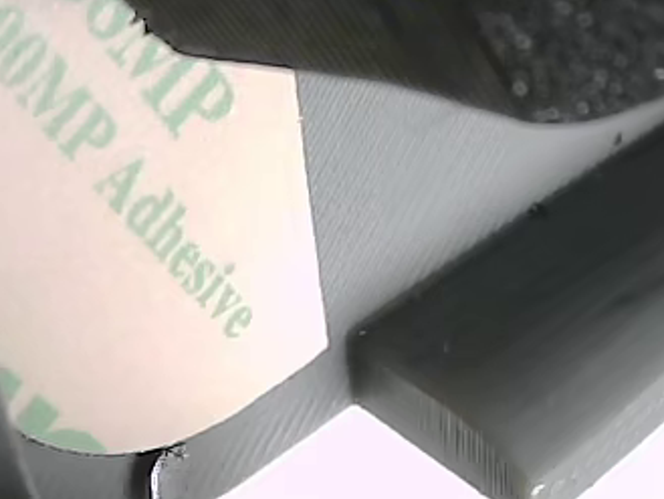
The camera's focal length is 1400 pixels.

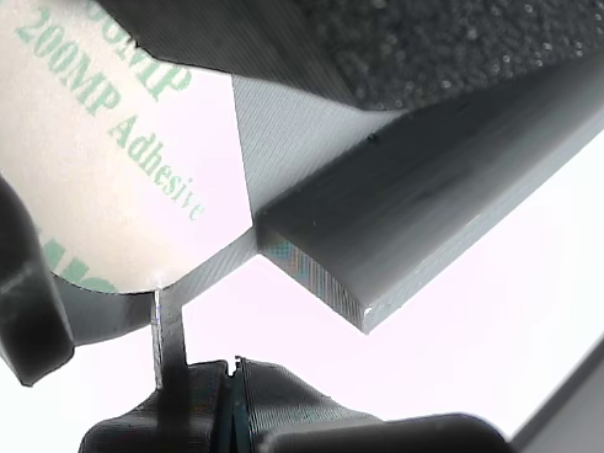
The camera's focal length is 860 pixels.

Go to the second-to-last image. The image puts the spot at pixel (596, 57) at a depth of 2.4 inches.
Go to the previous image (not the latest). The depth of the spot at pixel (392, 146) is 4.3 inches.
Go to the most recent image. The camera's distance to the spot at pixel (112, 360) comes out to 7.8 inches.
